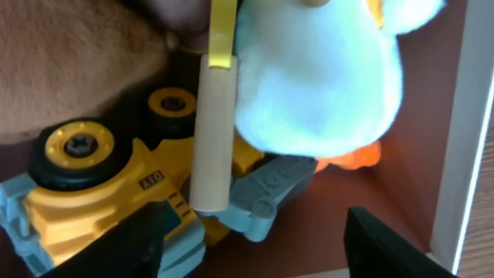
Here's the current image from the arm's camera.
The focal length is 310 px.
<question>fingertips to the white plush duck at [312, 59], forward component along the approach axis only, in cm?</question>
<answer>Around 2.9 cm to go.</answer>
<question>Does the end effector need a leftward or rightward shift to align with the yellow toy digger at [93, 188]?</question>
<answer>I'm going with left.</answer>
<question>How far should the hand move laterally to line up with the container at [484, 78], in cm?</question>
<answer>Approximately 7.0 cm to the right.</answer>
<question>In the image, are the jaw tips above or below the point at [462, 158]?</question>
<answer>In the image, the jaw tips are below the point at [462, 158].</answer>
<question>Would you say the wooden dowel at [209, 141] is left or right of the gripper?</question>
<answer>My answer: left.</answer>
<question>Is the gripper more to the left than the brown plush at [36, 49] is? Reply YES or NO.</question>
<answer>NO</answer>
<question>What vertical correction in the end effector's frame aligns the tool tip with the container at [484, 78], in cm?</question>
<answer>The gripper's vertical error to the container at [484, 78], expressed in its own frame, is 3.9 cm up.</answer>
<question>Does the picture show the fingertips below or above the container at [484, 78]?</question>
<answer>The fingertips appear below the container at [484, 78] in the picture.</answer>
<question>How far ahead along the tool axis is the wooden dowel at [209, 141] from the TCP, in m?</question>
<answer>It's 0.024 m.</answer>
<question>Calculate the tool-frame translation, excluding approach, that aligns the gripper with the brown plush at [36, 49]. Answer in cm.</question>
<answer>Move the gripper 6.5 cm to the left and 4.8 cm up.</answer>
